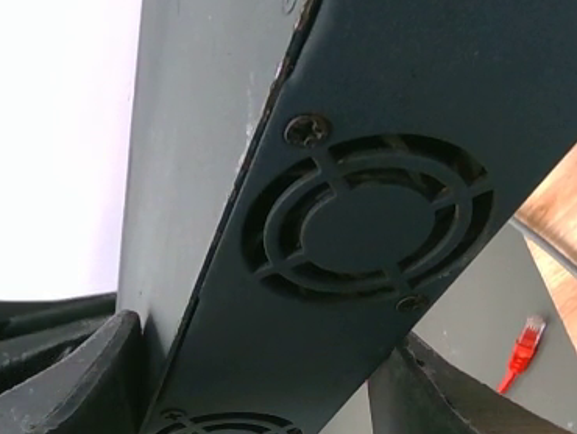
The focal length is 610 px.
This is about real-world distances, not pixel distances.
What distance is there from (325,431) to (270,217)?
664mm

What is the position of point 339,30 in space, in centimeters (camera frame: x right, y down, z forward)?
(0.5, -1.9, 6.4)

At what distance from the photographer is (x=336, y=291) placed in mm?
99

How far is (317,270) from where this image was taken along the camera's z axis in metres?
0.096

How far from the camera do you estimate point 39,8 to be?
2.906ft

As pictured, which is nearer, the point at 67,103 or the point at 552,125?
the point at 552,125

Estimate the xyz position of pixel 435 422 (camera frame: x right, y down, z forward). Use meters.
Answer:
(0.021, 0.029, 0.087)

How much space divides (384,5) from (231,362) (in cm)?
7.3

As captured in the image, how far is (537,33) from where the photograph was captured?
67mm

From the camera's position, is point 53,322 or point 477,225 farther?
point 53,322

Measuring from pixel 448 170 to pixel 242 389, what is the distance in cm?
6.5

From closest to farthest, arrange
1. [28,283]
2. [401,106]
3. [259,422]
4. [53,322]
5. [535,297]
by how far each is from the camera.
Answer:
[401,106]
[259,422]
[53,322]
[535,297]
[28,283]

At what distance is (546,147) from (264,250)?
0.041 m

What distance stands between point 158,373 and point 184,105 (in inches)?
2.29

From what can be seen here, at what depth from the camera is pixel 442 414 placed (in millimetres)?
85

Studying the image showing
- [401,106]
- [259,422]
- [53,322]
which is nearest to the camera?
[401,106]

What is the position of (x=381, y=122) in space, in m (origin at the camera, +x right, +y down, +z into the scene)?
(0.011, -0.011, 0.074)

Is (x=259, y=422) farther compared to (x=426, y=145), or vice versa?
(x=259, y=422)

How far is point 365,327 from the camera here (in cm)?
10.9

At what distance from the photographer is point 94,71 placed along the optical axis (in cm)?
91.6

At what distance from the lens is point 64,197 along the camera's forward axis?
90.7cm

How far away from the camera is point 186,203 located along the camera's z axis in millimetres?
113

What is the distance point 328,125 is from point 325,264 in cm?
2.7
